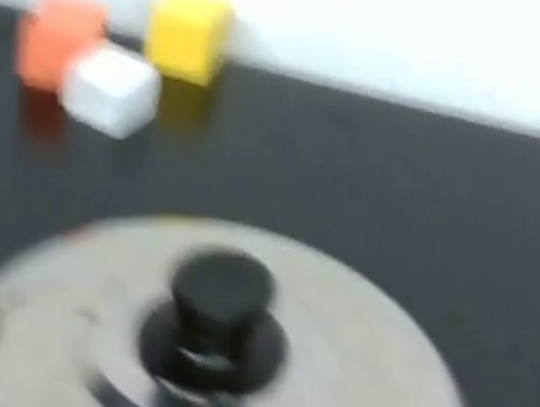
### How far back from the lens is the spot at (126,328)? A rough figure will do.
43 centimetres

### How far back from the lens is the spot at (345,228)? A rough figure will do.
58 centimetres

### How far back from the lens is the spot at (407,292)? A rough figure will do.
55 centimetres

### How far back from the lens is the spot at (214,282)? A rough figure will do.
41 centimetres

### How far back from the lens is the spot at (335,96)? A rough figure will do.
67 centimetres

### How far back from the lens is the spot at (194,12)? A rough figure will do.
65 centimetres

